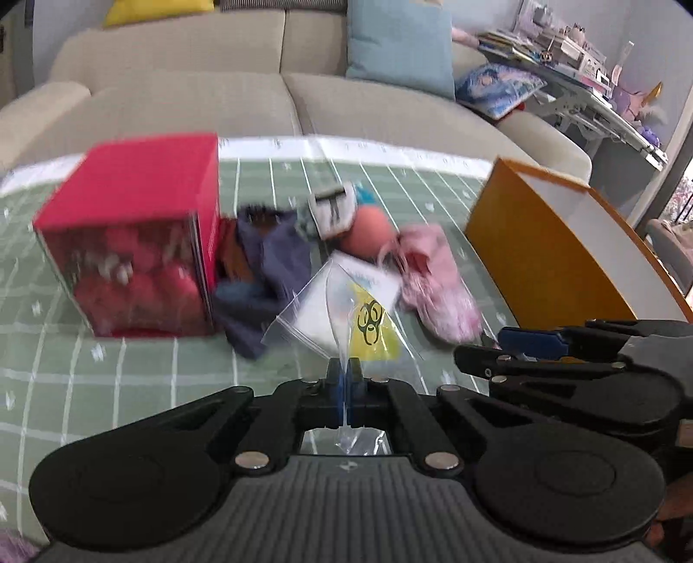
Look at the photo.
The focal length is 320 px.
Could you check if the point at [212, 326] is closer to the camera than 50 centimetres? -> Yes
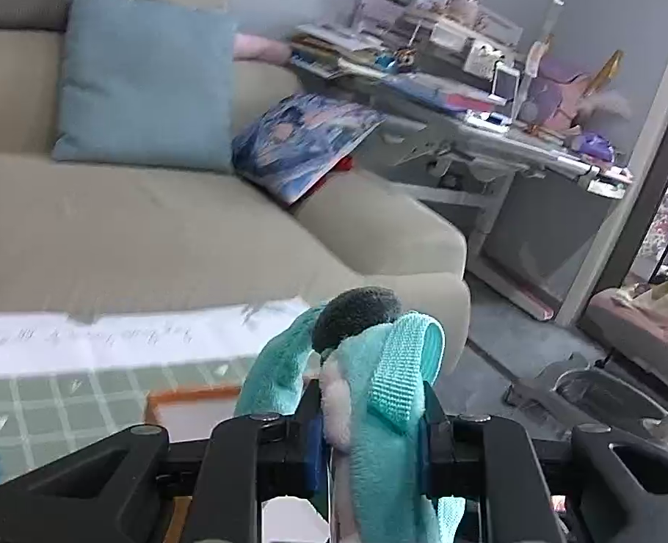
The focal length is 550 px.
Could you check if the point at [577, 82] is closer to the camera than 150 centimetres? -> No
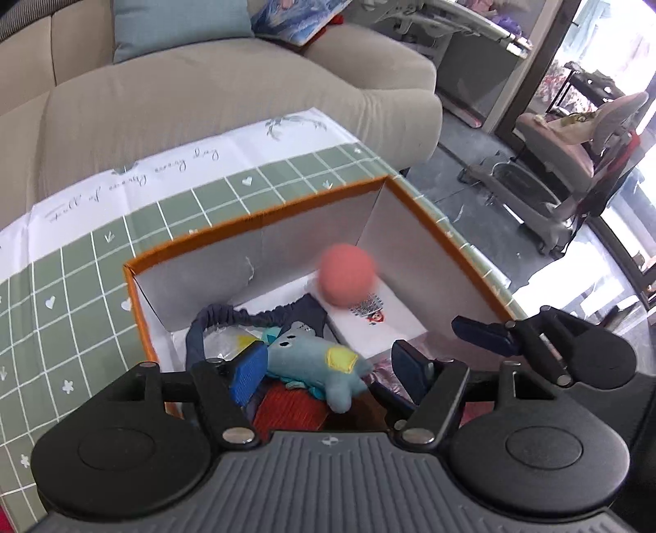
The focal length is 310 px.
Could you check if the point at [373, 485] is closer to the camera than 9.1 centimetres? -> Yes
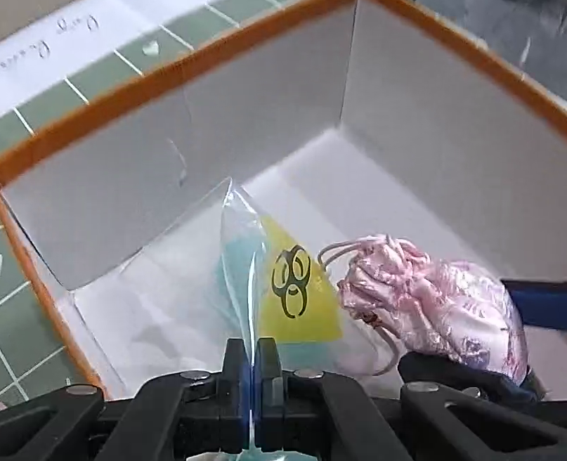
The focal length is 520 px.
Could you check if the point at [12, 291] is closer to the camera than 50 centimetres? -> Yes
